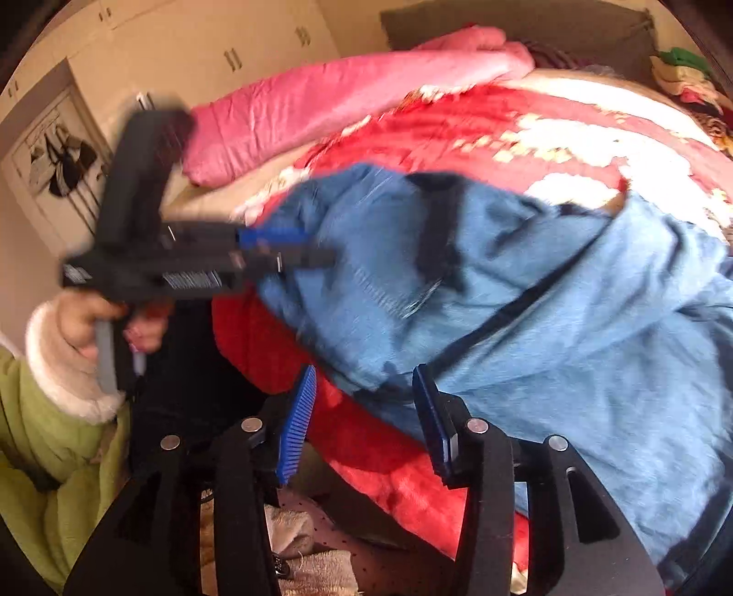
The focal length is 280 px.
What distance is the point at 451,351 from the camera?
0.450 ft

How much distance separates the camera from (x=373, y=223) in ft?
0.640

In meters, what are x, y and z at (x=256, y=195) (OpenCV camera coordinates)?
(-0.172, -0.170, 0.405)

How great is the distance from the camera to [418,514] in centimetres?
12.3

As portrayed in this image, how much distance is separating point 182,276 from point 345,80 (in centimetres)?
68.9

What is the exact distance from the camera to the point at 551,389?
0.352ft

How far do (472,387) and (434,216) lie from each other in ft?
0.392

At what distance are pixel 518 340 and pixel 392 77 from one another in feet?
2.401

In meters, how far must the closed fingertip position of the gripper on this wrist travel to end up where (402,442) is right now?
0.048

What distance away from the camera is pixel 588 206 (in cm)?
17.2

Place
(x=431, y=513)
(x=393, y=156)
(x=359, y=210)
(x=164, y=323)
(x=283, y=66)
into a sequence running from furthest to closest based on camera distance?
1. (x=283, y=66)
2. (x=393, y=156)
3. (x=359, y=210)
4. (x=164, y=323)
5. (x=431, y=513)

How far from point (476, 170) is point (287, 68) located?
2686mm

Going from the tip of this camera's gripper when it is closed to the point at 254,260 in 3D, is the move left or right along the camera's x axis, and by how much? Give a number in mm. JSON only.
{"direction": "left", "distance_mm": 59}

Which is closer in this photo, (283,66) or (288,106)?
(288,106)

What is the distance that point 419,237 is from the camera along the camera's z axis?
18.5 centimetres

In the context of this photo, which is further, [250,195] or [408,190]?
[250,195]

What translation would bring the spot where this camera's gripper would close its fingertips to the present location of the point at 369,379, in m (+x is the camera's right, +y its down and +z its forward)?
(0.002, 0.005, 0.018)

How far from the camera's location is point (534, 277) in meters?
0.127

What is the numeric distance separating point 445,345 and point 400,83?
71.3cm

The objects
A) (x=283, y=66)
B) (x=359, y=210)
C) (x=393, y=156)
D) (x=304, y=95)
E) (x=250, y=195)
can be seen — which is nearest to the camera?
(x=359, y=210)

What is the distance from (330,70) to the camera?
53.2cm

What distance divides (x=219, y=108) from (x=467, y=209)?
69.4 centimetres

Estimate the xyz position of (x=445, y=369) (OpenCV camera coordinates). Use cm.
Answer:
(3.9, 3.3, 13.0)

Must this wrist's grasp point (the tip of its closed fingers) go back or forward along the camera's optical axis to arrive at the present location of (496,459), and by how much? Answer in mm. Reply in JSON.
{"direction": "back", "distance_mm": 71}

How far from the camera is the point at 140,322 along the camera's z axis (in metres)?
0.141

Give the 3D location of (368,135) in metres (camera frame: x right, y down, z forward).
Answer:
(0.008, -0.280, 0.417)
